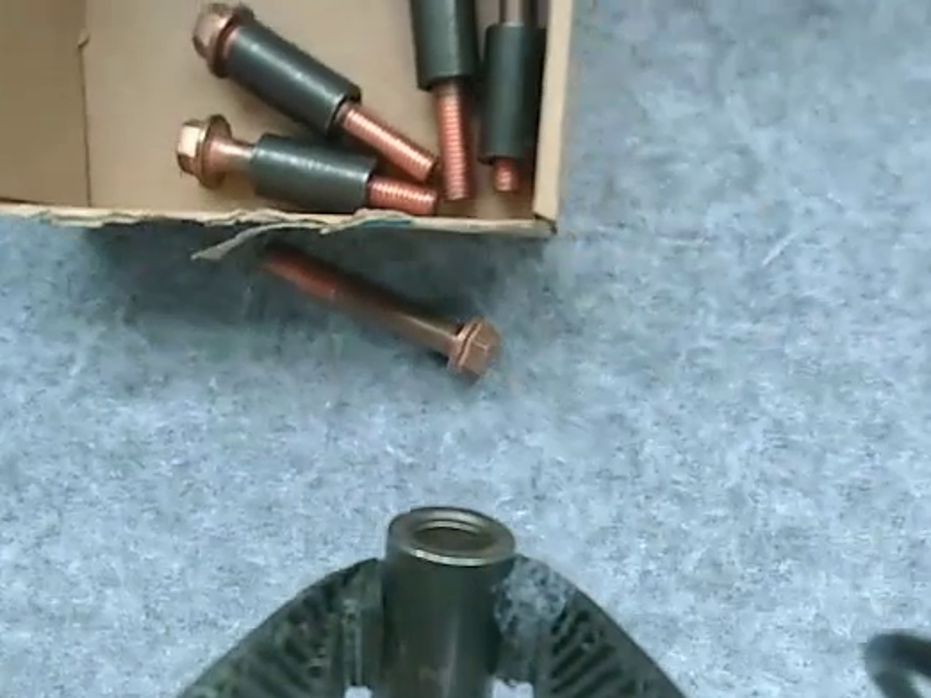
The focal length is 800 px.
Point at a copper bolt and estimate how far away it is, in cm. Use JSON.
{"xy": [469, 343], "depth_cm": 22.8}
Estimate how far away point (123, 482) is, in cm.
26.5
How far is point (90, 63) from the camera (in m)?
0.243
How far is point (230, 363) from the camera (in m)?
0.255
